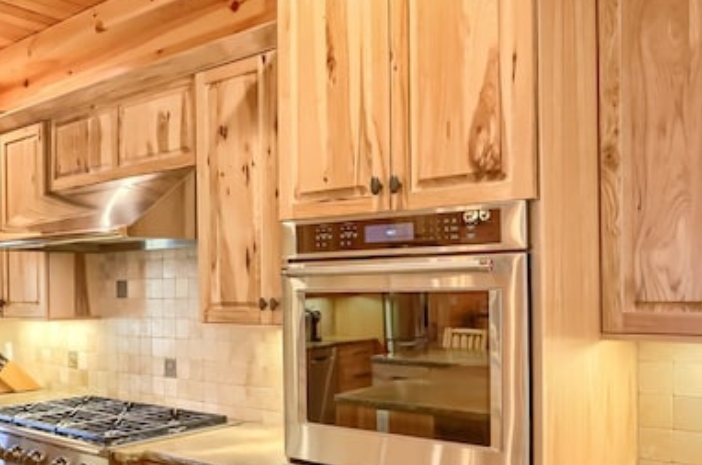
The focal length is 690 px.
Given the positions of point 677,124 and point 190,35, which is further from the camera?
point 190,35

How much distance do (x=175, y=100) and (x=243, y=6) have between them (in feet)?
1.86

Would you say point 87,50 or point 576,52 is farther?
point 87,50

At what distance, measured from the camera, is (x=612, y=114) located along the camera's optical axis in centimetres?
183

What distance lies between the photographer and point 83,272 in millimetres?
3693

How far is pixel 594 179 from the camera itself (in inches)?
72.3

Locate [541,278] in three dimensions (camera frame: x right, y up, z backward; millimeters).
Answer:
(436, -106, -1572)

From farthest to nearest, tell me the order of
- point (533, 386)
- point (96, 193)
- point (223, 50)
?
1. point (96, 193)
2. point (223, 50)
3. point (533, 386)

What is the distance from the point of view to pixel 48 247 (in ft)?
10.6

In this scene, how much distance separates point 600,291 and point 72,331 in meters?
3.05

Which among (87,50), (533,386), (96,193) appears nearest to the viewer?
(533,386)

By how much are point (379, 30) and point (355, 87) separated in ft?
0.53

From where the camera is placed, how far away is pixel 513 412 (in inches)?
61.6

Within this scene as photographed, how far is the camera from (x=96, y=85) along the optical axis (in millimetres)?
3122

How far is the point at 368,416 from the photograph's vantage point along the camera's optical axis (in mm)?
1845

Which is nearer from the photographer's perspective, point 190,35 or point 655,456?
point 655,456

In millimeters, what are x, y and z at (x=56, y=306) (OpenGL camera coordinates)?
(-1507, -379, -3552)

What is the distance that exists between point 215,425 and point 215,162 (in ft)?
3.58

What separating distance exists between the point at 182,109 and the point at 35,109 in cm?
108

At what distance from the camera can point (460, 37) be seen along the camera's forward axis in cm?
173

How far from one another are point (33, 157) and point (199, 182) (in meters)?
1.31

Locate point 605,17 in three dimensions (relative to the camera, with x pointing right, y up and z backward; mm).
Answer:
(678, 569, -1866)

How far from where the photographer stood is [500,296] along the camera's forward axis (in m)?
1.60
